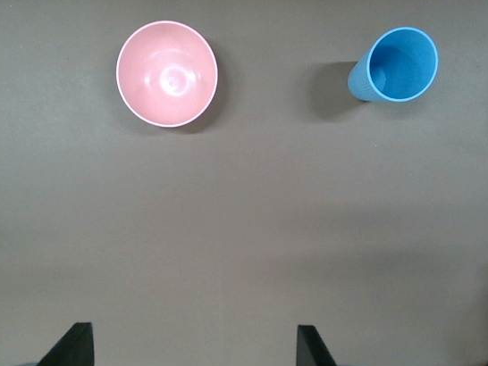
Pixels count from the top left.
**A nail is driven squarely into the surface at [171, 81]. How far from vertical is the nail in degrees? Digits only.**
7

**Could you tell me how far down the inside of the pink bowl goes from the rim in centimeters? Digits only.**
4

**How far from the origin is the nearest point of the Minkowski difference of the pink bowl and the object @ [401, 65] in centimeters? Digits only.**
17

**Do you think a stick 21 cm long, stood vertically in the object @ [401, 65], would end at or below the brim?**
Nope.

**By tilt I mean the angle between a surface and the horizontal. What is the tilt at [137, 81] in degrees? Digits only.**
46

